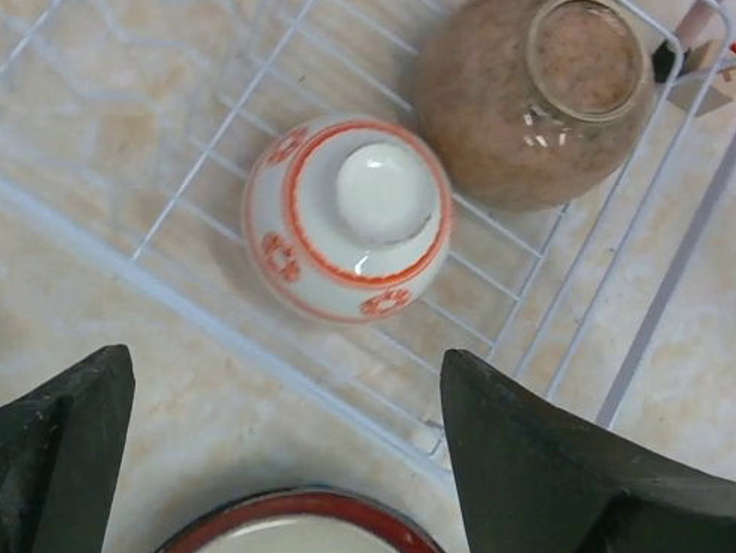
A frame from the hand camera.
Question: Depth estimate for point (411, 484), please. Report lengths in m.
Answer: 0.375 m.

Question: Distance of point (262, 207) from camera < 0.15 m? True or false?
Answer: False.

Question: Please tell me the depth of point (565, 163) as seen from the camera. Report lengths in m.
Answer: 0.342 m.

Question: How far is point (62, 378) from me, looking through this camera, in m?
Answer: 0.114 m.

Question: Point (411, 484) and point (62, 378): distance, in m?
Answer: 0.290 m.

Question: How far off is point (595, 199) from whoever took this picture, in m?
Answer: 0.434 m.

